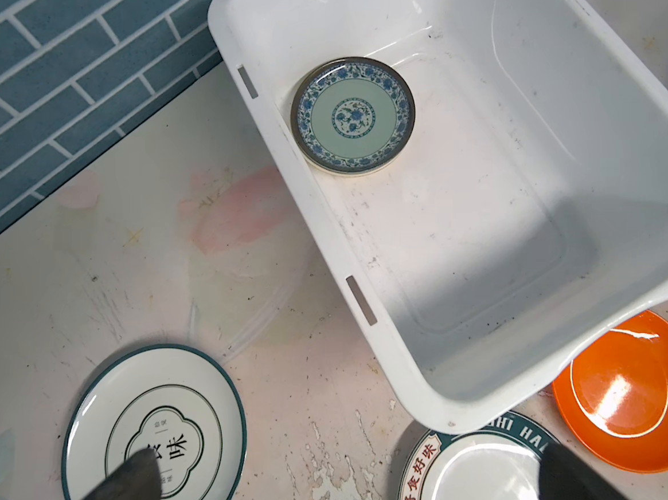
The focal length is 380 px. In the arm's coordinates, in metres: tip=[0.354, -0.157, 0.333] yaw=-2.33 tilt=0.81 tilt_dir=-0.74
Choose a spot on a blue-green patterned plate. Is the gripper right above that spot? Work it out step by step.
Blue-green patterned plate: pixel (352, 114)
Spot straight below the gripper: (350, 408)
Gap right in the picture ≈ 0.006 m
Gap up in the picture ≈ 0.313 m
Picture right, in the arm's axes = (cos(yaw), sin(yaw)) = (cos(-2.33), sin(-2.33)) = (-0.688, -0.725)
Picture up, in the arm's axes = (-sin(yaw), cos(yaw)) = (0.725, -0.688)
Move = gap right × picture right + gap up × picture up = 0.006 × (-0.688, -0.725) + 0.313 × (0.725, -0.688) = (0.223, -0.220) m
Goal = tip + move = (0.354, -0.157) + (0.223, -0.220) = (0.577, -0.377) m
Distance to move = √(0.223² + (-0.220)²) = 0.313 m
Lined up (within 0.02 m)? 0.313 ≥ 0.02, so no
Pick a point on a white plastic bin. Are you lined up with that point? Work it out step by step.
White plastic bin: pixel (497, 221)
Spot straight below the gripper: (350, 408)
Gap right in the picture ≈ 0.173 m
Gap up in the picture ≈ 0.185 m
Picture right, in the arm's axes = (cos(yaw), sin(yaw)) = (cos(-2.33), sin(-2.33)) = (-0.688, -0.725)
Picture up, in the arm's axes = (-sin(yaw), cos(yaw)) = (0.725, -0.688)
Move = gap right × picture right + gap up × picture up = 0.173 × (-0.688, -0.725) + 0.185 × (0.725, -0.688) = (0.015, -0.253) m
Goal = tip + move = (0.354, -0.157) + (0.015, -0.253) = (0.369, -0.410) m
Distance to move = √(0.015² + (-0.253)²) = 0.253 m
Lined up (within 0.02 m)? 0.253 ≥ 0.02, so no
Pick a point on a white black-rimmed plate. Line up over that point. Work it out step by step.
White black-rimmed plate: pixel (168, 401)
Spot straight below the gripper: (350, 408)
Gap right in the picture ≈ -0.189 m
Gap up in the picture ≈ 0.010 m
Picture right, in the arm's axes = (cos(yaw), sin(yaw)) = (cos(-2.33), sin(-2.33)) = (-0.688, -0.725)
Picture up, in the arm's axes = (-sin(yaw), cos(yaw)) = (0.725, -0.688)
Move = gap right × picture right + gap up × picture up = -0.189 × (-0.688, -0.725) + 0.010 × (0.725, -0.688) = (0.137, 0.130) m
Goal = tip + move = (0.354, -0.157) + (0.137, 0.130) = (0.491, -0.027) m
Distance to move = √(0.137² + 0.130²) = 0.189 m
Lined up to begin with (within 0.02 m)? 0.189 ≥ 0.02, so no
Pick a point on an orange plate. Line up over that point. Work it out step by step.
Orange plate: pixel (633, 395)
Spot straight below the gripper: (350, 408)
Gap right in the picture ≈ 0.290 m
Gap up in the picture ≈ 0.009 m
Picture right, in the arm's axes = (cos(yaw), sin(yaw)) = (cos(-2.33), sin(-2.33)) = (-0.688, -0.725)
Picture up, in the arm's axes = (-sin(yaw), cos(yaw)) = (0.725, -0.688)
Move = gap right × picture right + gap up × picture up = 0.290 × (-0.688, -0.725) + 0.009 × (0.725, -0.688) = (-0.193, -0.216) m
Goal = tip + move = (0.354, -0.157) + (-0.193, -0.216) = (0.161, -0.373) m
Distance to move = √((-0.193)² + (-0.216)²) = 0.290 m
Lined up to begin with (within 0.02 m)? 0.290 ≥ 0.02, so no
